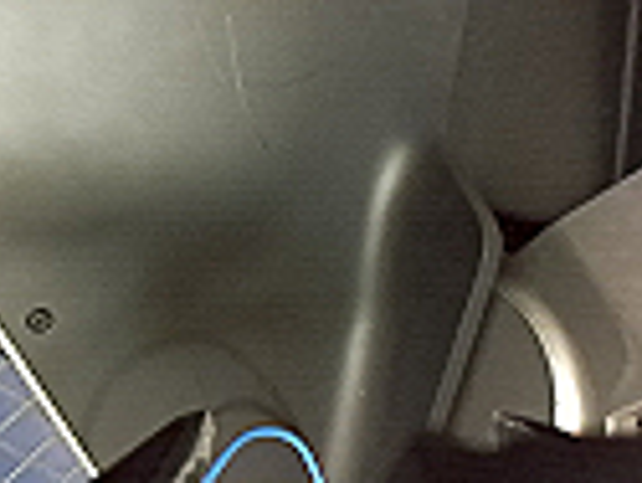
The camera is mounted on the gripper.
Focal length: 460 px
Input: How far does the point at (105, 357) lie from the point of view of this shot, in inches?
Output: about 7.0 inches
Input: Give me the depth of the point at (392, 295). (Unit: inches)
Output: about 8.9 inches
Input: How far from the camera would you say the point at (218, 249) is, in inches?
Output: about 7.6 inches
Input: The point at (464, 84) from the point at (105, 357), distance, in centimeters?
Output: about 24.7 centimeters
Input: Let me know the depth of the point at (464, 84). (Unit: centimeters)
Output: about 28.6 centimeters
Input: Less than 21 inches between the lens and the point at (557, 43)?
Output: yes
